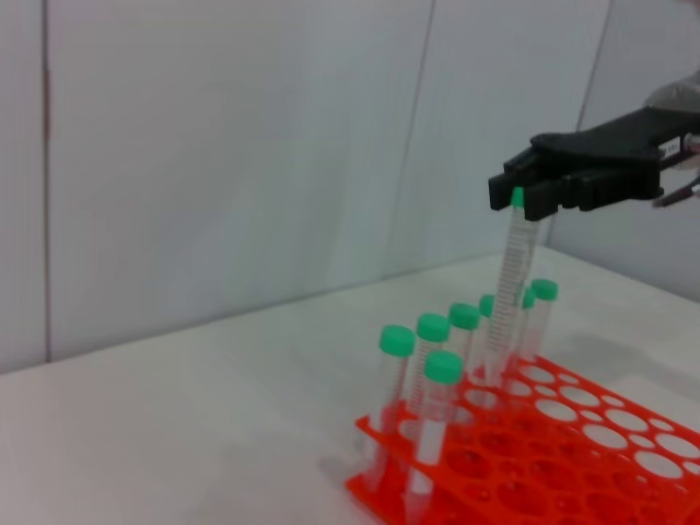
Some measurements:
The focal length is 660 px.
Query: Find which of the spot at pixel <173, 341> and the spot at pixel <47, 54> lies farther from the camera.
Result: The spot at pixel <173, 341>
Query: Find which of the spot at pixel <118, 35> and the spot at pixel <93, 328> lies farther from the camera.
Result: The spot at pixel <93, 328>
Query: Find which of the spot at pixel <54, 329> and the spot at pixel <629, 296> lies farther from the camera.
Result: The spot at pixel <629, 296>
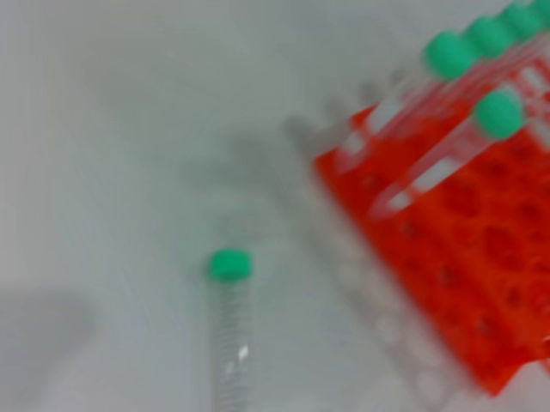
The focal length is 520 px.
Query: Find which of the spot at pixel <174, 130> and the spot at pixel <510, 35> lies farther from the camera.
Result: The spot at pixel <174, 130>
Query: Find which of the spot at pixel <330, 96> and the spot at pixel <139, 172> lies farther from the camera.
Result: The spot at pixel <330, 96>
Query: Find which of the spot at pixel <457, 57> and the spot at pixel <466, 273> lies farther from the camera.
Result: The spot at pixel <466, 273>
